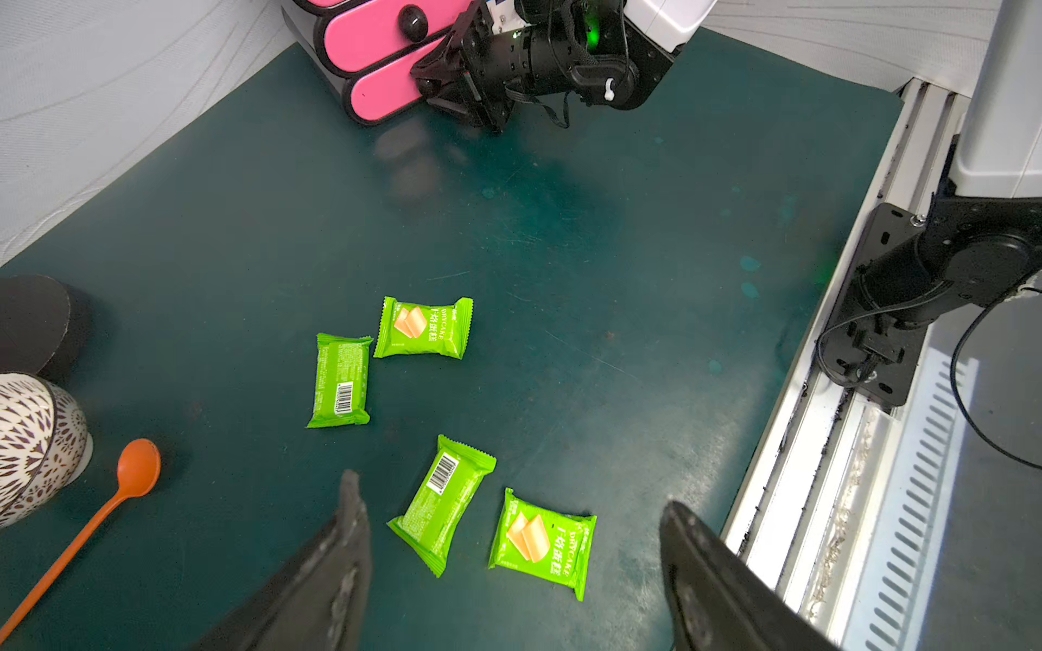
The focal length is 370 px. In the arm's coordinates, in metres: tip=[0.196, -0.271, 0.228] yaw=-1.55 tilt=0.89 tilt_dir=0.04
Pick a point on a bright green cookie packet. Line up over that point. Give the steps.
Bright green cookie packet: pixel (418, 329)
Going straight down, the gripper lands at: (524, 498)
Offset right in the image ~ -0.092 m
Offset up in the image ~ 0.130 m
Image right, in the arm's axes = (cos(yaw), sin(yaw)) = (cos(-1.55), sin(-1.55)) = (0.021, -1.000)
Image up, in the arm's axes = (-sin(yaw), cos(yaw)) = (1.000, 0.021)
Move = offset right * image right + offset up * image up = -0.092 * (0.021, -1.000) + 0.130 * (1.000, 0.021) = (0.128, 0.095) m
Goal = tip + move = (0.196, -0.271) + (0.128, 0.095) = (0.324, -0.176) m
Length of the move = sqrt(0.128**2 + 0.095**2) = 0.159 m
Lined up before the move (within 0.02 m)? 0.159 >= 0.02, so no
